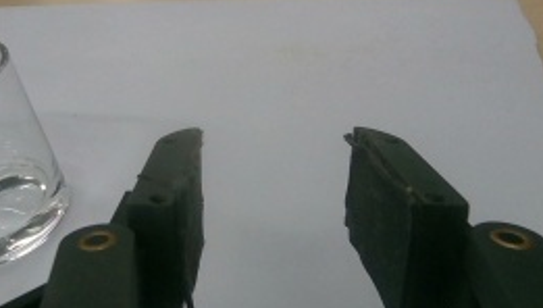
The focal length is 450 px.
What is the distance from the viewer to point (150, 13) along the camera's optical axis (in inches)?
15.46

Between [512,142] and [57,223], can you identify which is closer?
[57,223]

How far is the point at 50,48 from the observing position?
1.187 feet

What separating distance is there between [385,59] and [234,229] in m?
0.16

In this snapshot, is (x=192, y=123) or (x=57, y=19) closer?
(x=192, y=123)

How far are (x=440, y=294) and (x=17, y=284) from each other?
0.19 metres

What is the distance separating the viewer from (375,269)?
8.9 centimetres

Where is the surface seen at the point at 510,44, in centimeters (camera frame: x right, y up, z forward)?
(15.4, 7.1, 30.2)

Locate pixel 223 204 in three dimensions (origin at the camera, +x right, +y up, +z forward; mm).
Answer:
(-24, -25, 221)

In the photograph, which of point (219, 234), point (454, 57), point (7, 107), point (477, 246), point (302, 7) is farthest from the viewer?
point (302, 7)

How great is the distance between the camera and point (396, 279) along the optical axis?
0.08 m

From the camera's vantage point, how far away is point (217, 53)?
33.0 centimetres

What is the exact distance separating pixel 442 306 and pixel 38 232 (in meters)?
0.19

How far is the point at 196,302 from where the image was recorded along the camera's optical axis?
0.18m

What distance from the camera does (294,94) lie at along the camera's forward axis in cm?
28.3

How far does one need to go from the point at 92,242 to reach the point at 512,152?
22.0cm

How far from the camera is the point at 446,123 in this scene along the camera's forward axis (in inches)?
9.93

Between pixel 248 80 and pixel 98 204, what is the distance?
0.420 ft

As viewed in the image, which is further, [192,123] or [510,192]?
[192,123]

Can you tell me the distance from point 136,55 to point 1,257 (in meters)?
0.19

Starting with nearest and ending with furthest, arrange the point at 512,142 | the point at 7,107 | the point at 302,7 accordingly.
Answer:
the point at 7,107 → the point at 512,142 → the point at 302,7

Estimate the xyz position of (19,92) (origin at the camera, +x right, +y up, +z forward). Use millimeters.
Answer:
(-108, 26, 185)

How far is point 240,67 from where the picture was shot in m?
0.31
